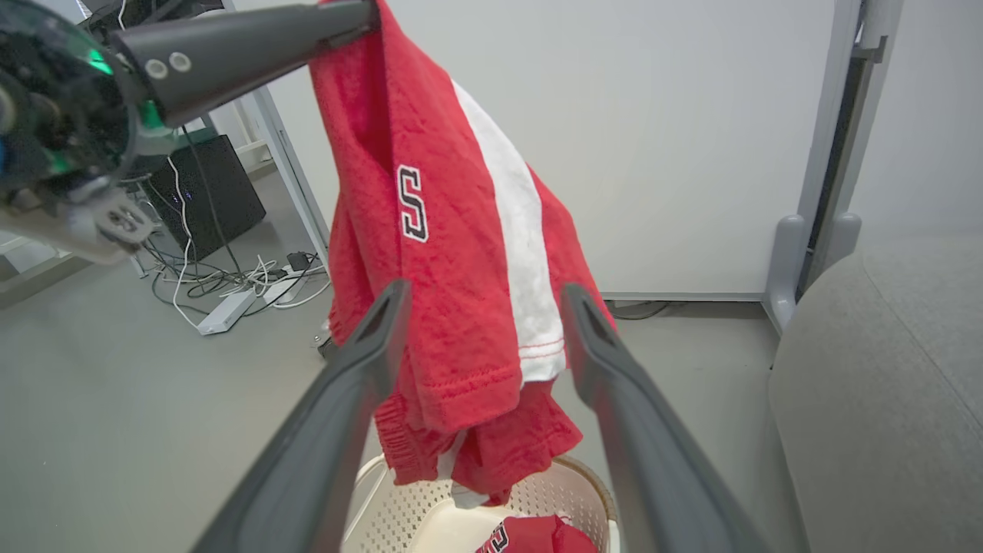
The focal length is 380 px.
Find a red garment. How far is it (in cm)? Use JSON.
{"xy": [461, 253], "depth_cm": 13.6}
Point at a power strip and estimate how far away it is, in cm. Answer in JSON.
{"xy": [231, 307], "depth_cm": 117.5}
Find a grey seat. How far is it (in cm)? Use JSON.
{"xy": [882, 400], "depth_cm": 26.6}
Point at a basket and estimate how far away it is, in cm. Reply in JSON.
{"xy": [567, 491], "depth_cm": 44.3}
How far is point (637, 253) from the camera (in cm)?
73.3
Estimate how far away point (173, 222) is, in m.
1.556
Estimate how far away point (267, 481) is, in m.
0.054
